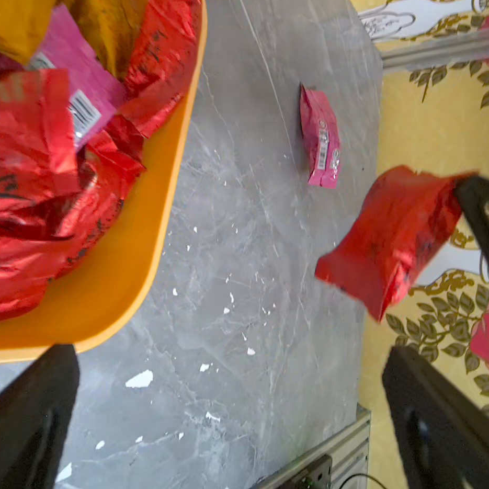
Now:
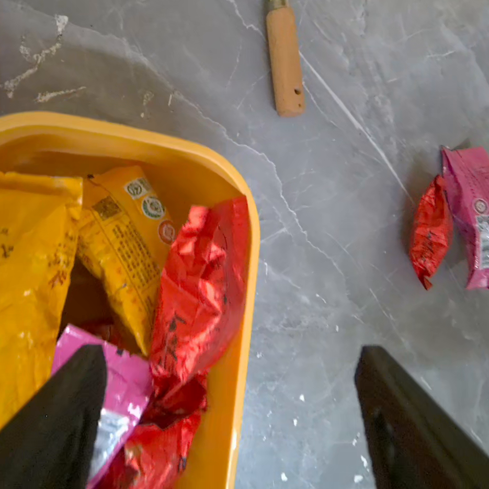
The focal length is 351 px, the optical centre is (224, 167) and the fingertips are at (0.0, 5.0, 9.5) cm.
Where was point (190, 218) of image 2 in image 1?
out of view
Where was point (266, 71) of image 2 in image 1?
out of view
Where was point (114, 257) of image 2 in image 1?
out of view
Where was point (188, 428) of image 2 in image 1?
[127, 177]
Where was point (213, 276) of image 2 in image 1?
[191, 12]
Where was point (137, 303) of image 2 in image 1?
[112, 32]
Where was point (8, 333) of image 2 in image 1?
out of view
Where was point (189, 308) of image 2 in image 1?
[170, 30]
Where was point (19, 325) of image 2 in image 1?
out of view
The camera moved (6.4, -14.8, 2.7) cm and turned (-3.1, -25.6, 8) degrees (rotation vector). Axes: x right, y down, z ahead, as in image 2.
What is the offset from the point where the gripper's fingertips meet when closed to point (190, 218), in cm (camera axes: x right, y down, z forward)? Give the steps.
Match in image 1: out of view, so can't triangulate
Estimated depth ≈ 16.3 cm
Right of the camera ≈ -1.6 cm
Down from the camera ≈ 2.2 cm
Offset = (right, down, depth) − fingertips = (-1.6, 2.2, 16.3) − (0.0, 5.0, 9.5) = (-1.6, -2.8, 6.8) cm
Between the fingers? no
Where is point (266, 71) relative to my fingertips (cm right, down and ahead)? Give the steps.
Match in image 1: out of view, so can't triangulate
Estimated depth ≈ 29.3 cm
Right of the camera ≈ 3.5 cm
Down from the camera ≈ -7.5 cm
Offset = (right, down, depth) − fingertips = (3.5, -7.5, 29.3) − (0.0, 5.0, 9.5) = (3.5, -12.5, 19.8) cm
Between the fingers? no
